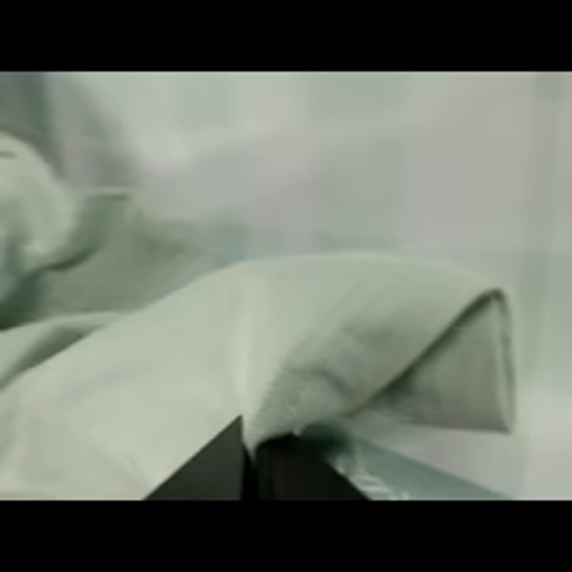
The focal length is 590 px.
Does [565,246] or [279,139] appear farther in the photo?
[279,139]

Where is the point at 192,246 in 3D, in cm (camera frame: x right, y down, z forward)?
(-2.7, -3.5, 28.6)

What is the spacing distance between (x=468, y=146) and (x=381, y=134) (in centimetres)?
3.1

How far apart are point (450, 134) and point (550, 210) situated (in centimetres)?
3.7

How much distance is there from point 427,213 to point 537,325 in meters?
0.05

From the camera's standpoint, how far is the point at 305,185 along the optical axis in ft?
0.73

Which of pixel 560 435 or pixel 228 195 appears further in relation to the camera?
pixel 228 195

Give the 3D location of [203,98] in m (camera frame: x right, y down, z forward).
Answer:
(-0.020, -0.097, 0.257)

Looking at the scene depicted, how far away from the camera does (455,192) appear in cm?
17.8

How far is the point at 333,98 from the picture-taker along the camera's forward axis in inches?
8.09

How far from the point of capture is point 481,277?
0.595ft

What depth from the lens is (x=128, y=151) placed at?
12.30 inches

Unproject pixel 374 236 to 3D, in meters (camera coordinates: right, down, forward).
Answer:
(0.044, -0.029, 0.206)

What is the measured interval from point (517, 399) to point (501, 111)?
0.283 ft

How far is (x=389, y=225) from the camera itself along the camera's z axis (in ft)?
0.66

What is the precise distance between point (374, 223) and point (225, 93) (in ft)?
0.30

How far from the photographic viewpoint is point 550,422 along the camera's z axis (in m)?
0.18

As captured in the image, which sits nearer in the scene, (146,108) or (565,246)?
(565,246)

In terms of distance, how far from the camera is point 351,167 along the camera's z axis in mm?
204

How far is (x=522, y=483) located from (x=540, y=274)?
0.07m

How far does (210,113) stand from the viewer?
25.4 centimetres
